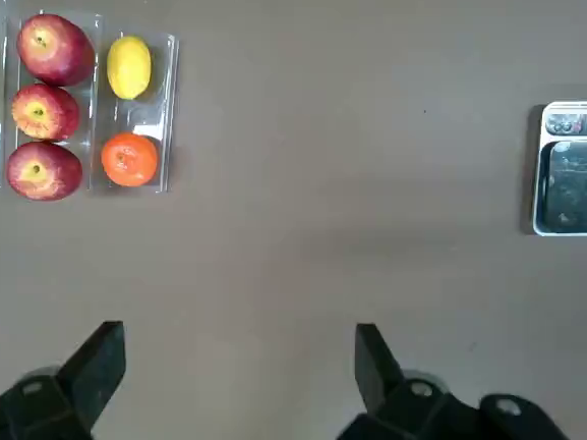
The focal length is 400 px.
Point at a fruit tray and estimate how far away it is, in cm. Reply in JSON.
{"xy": [561, 175], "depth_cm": 59.9}
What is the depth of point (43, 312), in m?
0.648
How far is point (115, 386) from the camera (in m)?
0.132
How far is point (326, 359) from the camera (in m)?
0.659
